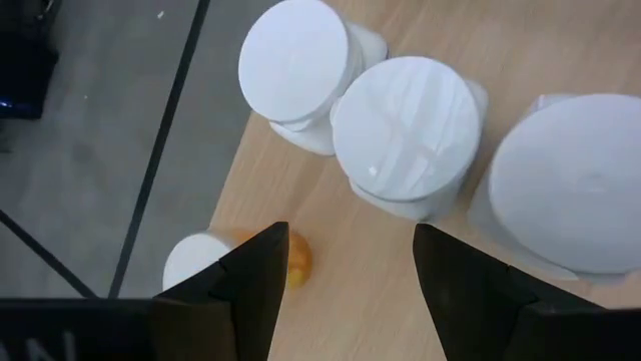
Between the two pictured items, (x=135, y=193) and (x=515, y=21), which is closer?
(x=515, y=21)

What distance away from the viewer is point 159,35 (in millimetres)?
1590

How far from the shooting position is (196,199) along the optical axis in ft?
4.634

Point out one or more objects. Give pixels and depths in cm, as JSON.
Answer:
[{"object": "orange bottle", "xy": [298, 259], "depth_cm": 17.5}]

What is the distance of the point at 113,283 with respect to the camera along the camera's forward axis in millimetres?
1634

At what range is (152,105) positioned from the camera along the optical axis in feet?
5.167

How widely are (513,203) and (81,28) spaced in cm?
247.7

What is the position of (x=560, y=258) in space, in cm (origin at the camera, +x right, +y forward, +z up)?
(5.3, 7.2, -1.7)

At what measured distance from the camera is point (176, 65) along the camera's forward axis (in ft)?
4.976

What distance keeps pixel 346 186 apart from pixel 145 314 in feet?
0.474

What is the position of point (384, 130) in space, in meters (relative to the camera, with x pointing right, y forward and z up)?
(0.016, 0.088, 0.014)

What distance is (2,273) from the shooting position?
2.052 metres

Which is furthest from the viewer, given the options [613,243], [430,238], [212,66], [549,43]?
[212,66]

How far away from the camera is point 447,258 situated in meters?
0.082

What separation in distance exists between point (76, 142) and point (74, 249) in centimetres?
60.2

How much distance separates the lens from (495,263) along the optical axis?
0.248 ft

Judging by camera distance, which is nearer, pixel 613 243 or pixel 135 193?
pixel 613 243
